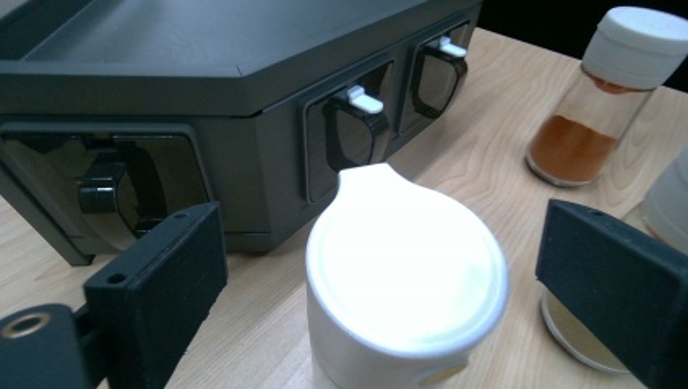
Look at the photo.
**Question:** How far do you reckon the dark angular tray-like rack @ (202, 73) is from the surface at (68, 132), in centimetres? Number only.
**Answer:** 8.0

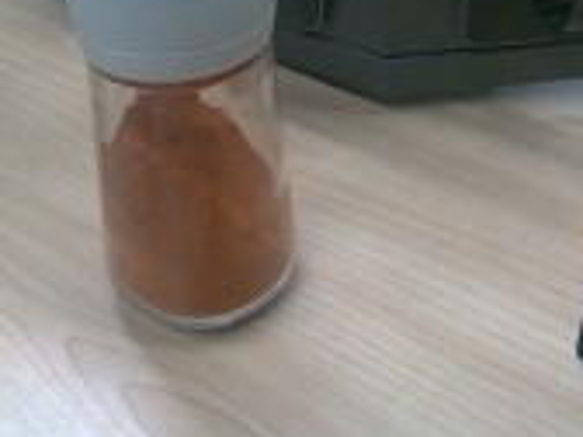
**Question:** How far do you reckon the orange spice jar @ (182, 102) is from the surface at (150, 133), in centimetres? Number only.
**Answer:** 1.5

